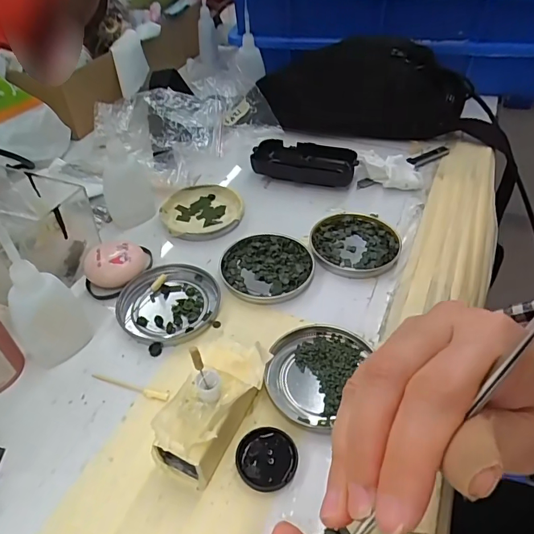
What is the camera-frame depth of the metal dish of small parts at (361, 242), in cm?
40.1
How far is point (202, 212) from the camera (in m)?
0.435
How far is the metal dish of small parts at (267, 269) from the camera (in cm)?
38.1
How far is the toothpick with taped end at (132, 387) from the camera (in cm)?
30.2
